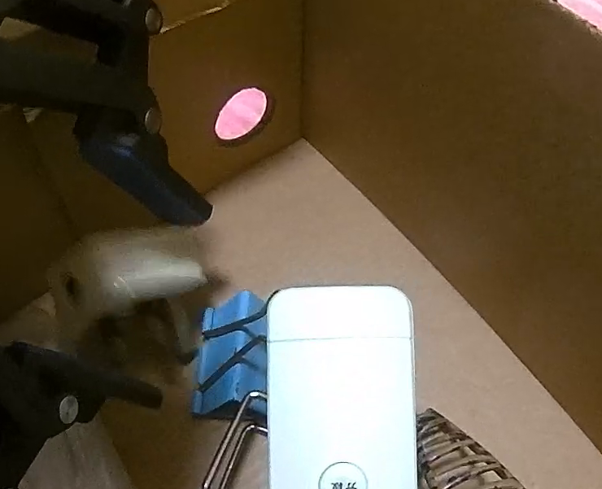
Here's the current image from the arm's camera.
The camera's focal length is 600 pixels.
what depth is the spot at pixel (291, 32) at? Estimated at 21.9 cm.
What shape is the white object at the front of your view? A rectangle with rounded corners
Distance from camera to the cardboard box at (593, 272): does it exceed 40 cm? no
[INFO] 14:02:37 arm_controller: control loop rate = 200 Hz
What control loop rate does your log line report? The log line reports a control loop rate of 200 Hz.
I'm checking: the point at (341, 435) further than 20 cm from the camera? no
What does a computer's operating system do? It manages the computer's hardware and lets other programs run and share its resources.
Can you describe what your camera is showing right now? I'm looking into a cardboard box with several items in it, including a white rounded object in front, a blue binder clip beside it and something brown and slatted partly hidden behind it. A blurry pale object is on the left, near the dark fingers of my gripper. Pink light shows through a hole in the box's wall.
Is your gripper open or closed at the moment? My gripper is open, with its two fingers apart.
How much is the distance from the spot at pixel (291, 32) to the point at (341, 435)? About 15.0 cm.
